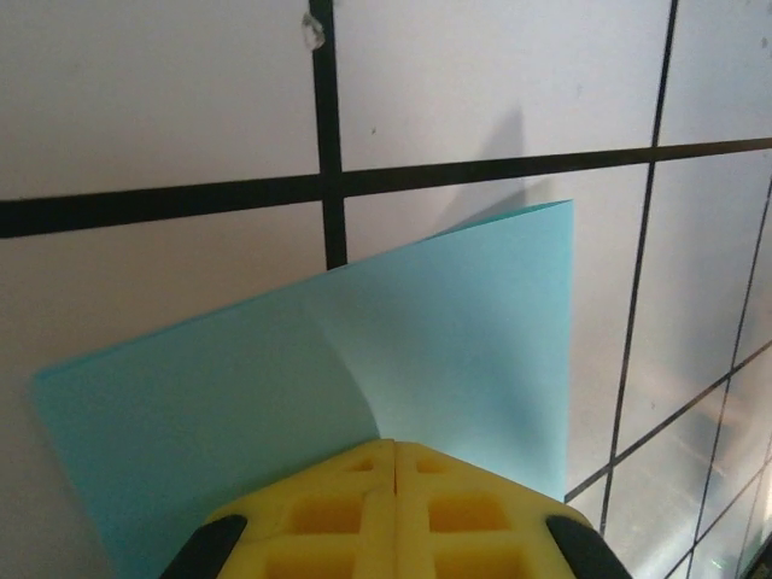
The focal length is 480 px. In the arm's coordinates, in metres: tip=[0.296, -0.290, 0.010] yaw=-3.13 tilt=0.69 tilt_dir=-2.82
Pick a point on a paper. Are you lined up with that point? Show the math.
Paper: at (430, 343)
Going straight down, the gripper lands at: (388, 463)
Error right in the picture ≈ 0.010 m
Error up in the picture ≈ 0.023 m
Picture right, in the arm's axes = (cos(yaw), sin(yaw)) = (cos(-3.13), sin(-3.13)) = (-1.000, -0.012)
Picture up, in the arm's axes = (-sin(yaw), cos(yaw)) = (0.012, -1.000)
Move = error right × picture right + error up × picture up = 0.010 × (-1.000, -0.012) + 0.023 × (0.012, -1.000) = (-0.010, -0.023) m
Goal = tip + move = (0.296, -0.290) + (-0.010, -0.023) = (0.286, -0.313) m
Length of the move = √((-0.010)² + (-0.023)²) = 0.025 m
Lined up (within 0.02 m)? 0.025 ≥ 0.02, so no
